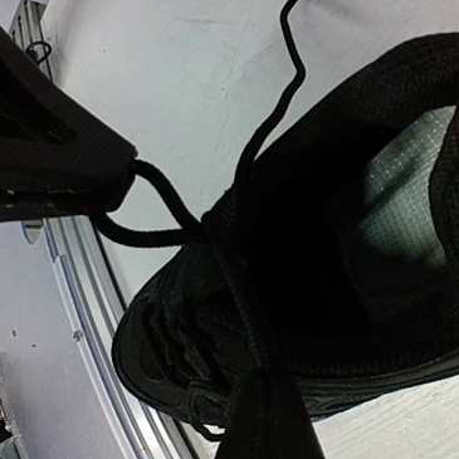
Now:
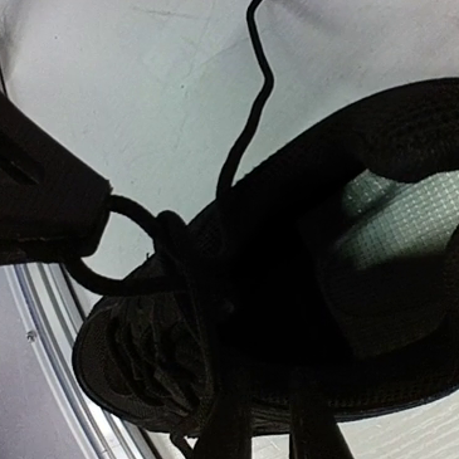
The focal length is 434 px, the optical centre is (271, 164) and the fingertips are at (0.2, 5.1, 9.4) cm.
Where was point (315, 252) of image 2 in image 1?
[340, 232]
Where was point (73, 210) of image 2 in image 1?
[99, 166]
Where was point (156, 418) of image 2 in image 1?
[187, 404]
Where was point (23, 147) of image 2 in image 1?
[59, 116]
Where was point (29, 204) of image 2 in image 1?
[58, 160]
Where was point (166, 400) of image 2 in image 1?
[195, 381]
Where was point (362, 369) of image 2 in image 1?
[372, 332]
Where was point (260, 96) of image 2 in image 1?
[291, 85]
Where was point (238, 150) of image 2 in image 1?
[263, 131]
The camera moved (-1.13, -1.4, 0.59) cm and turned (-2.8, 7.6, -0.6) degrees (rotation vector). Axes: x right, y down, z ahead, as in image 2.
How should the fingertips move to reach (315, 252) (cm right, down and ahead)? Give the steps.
Match in image 1: (340, 232)
Lens distortion: small
Corrected for the turn = (340, 232) rotated by (2.8, -7.6, 0.6) degrees = (281, 210)
Disparity in y = 210 - 252 = -42 px
Pixels from centre = 210 - 164 = 46 px
Depth = (focal length * move down - pixels from centre * move ahead) / disparity = (434 * (-1.4) - 46 * 0.59) / (-42) = (-607.6 - 27.14) / (-42) = -634.74 / (-42) = 15.1 cm
Right of the camera = (x - centre x) * depth / focal length = (315 - 271) * 15.1 / 434 = 1.5 cm
Down from the camera = (y - centre y) * depth / focal length = (252 - 164) * 15.1 / 434 = 3.1 cm
Offset = (right, down, depth) - fingertips = (1.5, 3.1, 15.1) - (0.2, 5.1, 9.4) = (1.3, -2.0, 5.7) cm
Is that point where the fingertips would close? no
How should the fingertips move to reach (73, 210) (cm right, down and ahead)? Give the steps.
Match in image 1: (99, 166)
Lens distortion: large, but it has little effect on this depth
Corrected for the turn = (99, 166) rotated by (2.8, -7.6, 0.6) degrees = (28, 142)
Disparity in y = 142 - 210 = -68 px
Pixels from centre = 142 - 164 = -22 px
Depth = (focal length * move down - pixels from centre * move ahead) / disparity = (434 * (-1.4) - (-22) * 0.59) / (-68) = (-607.6 - (-12.98)) / (-68) = -594.62 / (-68) = 8.7 cm
Right of the camera ≈ -4.3 cm
Down from the camera ≈ 1.0 cm
Offset = (right, down, depth) - fingertips = (-4.3, 1.0, 8.7) - (0.2, 5.1, 9.4) = (-4.5, -4.1, -0.7) cm
Is that point where the fingertips would close? no
